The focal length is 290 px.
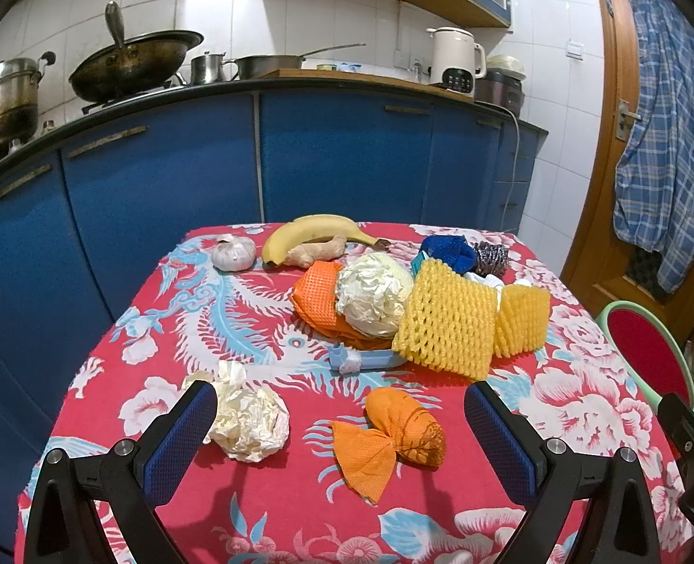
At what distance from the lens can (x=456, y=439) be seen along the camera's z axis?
0.542 feet

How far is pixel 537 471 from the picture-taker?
54 mm

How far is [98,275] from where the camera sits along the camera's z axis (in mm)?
424

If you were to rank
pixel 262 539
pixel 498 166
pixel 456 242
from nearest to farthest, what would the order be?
pixel 262 539
pixel 456 242
pixel 498 166

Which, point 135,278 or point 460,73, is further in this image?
point 460,73

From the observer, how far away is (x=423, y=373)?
213 millimetres

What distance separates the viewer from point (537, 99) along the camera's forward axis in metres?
0.956

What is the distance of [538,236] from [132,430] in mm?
1559

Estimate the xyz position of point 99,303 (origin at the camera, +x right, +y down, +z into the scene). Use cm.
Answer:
(-50.3, 3.4, 44.1)

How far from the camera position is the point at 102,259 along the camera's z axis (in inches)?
16.48

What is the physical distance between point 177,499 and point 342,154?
0.646 metres

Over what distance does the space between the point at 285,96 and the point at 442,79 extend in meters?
0.640

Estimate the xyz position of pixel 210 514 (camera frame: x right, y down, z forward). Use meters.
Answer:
(-0.078, 0.130, 0.114)

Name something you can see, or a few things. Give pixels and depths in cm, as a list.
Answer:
- desk (126, 353): 21.0 cm
- metal scourer (490, 257): 32.0 cm

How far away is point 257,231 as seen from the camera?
16.98 inches

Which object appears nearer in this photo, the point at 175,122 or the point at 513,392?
the point at 513,392

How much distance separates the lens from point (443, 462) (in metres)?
0.151

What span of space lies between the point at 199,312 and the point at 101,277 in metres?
0.373
